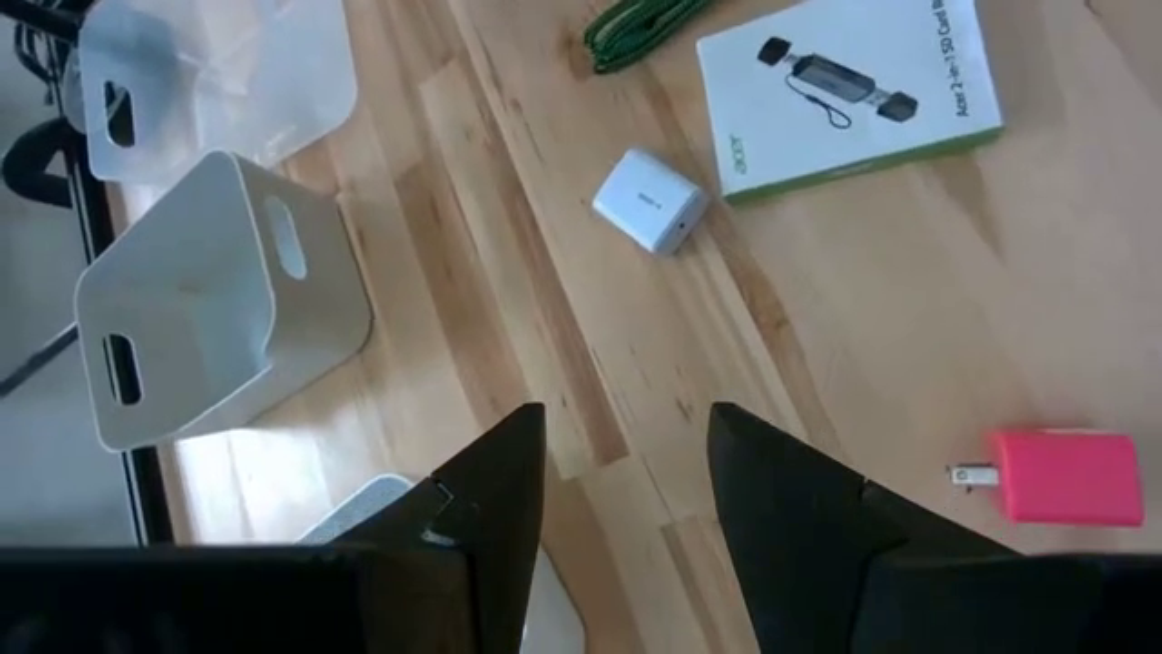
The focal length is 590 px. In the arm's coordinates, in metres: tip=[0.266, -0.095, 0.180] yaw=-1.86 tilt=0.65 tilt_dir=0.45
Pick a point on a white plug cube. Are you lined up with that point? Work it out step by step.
White plug cube: at (652, 197)
Spot straight below the gripper: (791, 412)
Offset right in the picture ≈ -0.056 m
Offset up in the picture ≈ 0.105 m
Picture right, in the arm's axes = (cos(yaw), sin(yaw)) = (cos(-1.86), sin(-1.86)) = (-0.285, -0.958)
Picture up, in the arm's axes = (-sin(yaw), cos(yaw)) = (0.958, -0.285)
Move = offset right × picture right + offset up × picture up = -0.056 × (-0.285, -0.958) + 0.105 × (0.958, -0.285) = (0.117, 0.024) m
New position = tip + move = (0.266, -0.095) + (0.117, 0.024) = (0.383, -0.071) m
Distance to move = √(0.117² + 0.024²) = 0.119 m
Lined up (within 0.02 m)? 0.119 ≥ 0.02, so no
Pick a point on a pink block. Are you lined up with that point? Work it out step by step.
Pink block: at (1066, 476)
Spot straight below the gripper: (791, 412)
Offset right in the picture ≈ 0.100 m
Offset up in the picture ≈ -0.023 m
Picture right, in the arm's axes = (cos(yaw), sin(yaw)) = (cos(-1.86), sin(-1.86)) = (-0.285, -0.958)
Picture up, in the arm's axes = (-sin(yaw), cos(yaw)) = (0.958, -0.285)
Move = offset right × picture right + offset up × picture up = 0.100 × (-0.285, -0.958) + (-0.023) × (0.958, -0.285) = (-0.051, -0.089) m
New position = tip + move = (0.266, -0.095) + (-0.051, -0.089) = (0.215, -0.184) m
Distance to move = √((-0.051)² + (-0.089)²) = 0.103 m
Lined up (within 0.02 m)? 0.103 ≥ 0.02, so no
